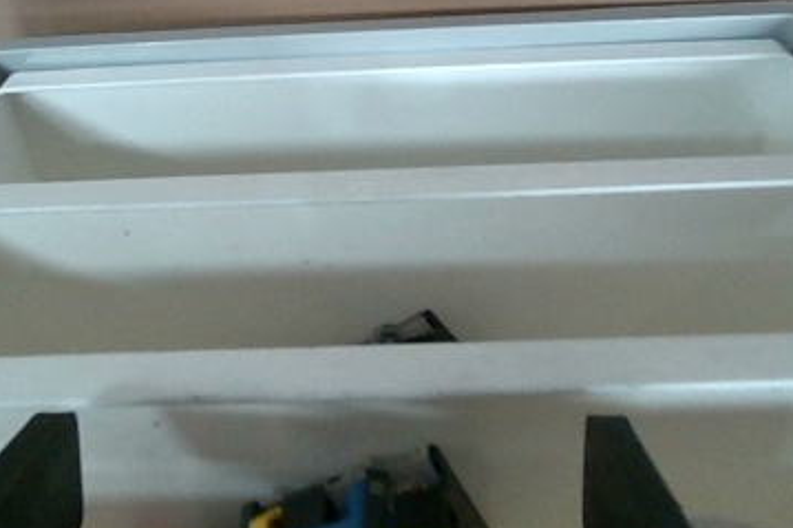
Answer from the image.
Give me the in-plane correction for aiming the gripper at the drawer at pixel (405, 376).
Right by 1 cm and up by 2 cm
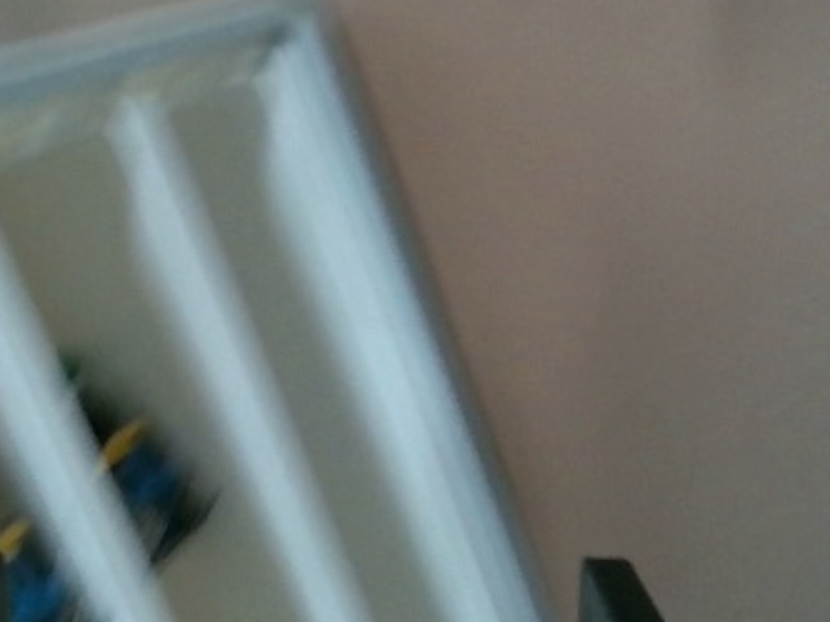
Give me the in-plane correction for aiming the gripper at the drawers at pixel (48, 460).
Left by 7 cm and up by 0 cm
